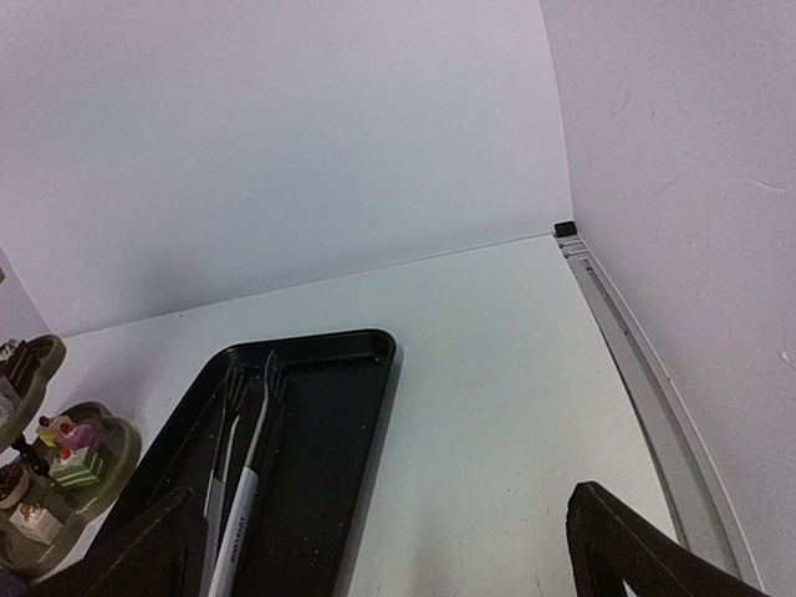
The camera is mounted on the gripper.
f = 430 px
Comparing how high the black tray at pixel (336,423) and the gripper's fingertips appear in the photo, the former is higher.
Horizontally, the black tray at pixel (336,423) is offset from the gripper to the left.
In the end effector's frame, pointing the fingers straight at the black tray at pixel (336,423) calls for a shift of 4.6 centimeters left and 18.4 centimeters down.
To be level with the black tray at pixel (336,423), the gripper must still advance 23.1 centimeters.
